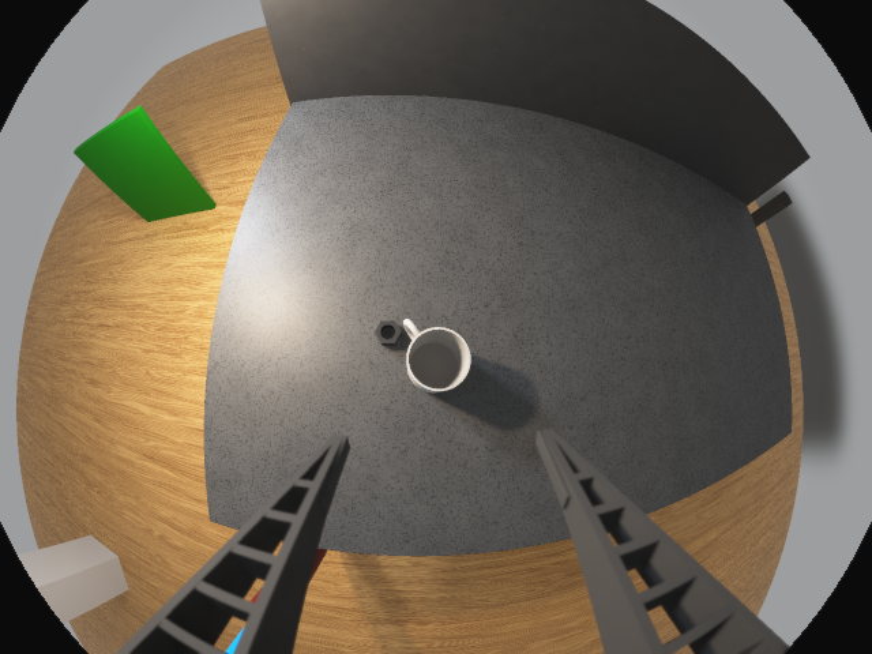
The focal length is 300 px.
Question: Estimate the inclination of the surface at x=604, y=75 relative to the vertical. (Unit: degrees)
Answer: 0

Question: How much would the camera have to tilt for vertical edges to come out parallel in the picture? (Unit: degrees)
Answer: 75

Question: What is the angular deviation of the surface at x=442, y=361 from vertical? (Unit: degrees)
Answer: 90

